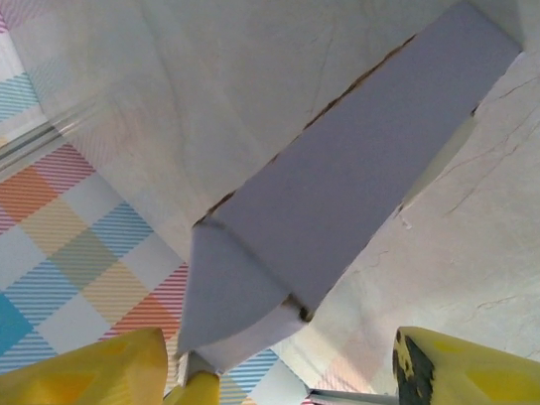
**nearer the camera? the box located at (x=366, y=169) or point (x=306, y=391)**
The box located at (x=366, y=169)

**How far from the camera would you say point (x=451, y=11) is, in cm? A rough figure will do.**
14 centimetres

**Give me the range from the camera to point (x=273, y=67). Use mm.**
237 millimetres

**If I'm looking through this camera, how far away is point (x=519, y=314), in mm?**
226 millimetres

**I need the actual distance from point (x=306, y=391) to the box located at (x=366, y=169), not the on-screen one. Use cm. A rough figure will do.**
74 centimetres

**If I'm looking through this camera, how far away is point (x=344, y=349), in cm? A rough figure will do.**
45 centimetres

